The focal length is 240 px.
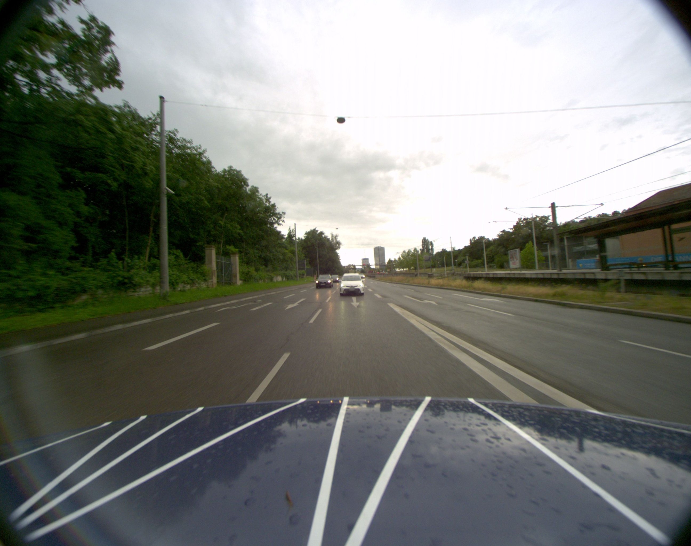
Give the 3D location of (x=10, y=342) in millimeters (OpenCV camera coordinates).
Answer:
(-9166, 1825, 6607)

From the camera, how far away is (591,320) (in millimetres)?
7597

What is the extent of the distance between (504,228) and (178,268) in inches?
3426

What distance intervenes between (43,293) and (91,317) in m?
1.69

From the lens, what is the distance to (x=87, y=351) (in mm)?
5928

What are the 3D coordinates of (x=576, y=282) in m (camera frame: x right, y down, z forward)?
(15.69, 0.48, 16.61)

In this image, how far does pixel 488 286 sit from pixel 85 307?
2250 centimetres

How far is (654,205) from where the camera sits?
3508cm

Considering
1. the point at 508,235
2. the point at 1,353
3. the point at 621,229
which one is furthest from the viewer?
the point at 508,235

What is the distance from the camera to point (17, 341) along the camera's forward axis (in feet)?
21.4

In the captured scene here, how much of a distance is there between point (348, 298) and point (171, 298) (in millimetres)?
10795

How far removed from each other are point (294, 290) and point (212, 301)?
11.6m

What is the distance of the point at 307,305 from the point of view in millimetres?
13413

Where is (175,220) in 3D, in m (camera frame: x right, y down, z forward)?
(-17.18, -5.50, 24.32)

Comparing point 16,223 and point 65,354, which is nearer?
point 65,354

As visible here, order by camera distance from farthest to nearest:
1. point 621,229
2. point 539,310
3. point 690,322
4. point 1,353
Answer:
point 621,229
point 539,310
point 690,322
point 1,353

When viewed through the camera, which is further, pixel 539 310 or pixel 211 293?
pixel 211 293

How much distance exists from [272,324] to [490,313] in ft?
26.6

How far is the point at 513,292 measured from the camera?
45.4ft

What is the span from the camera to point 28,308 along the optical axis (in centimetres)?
899

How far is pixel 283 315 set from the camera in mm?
10262

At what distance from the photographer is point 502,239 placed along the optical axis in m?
72.4

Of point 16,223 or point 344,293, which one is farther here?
point 344,293
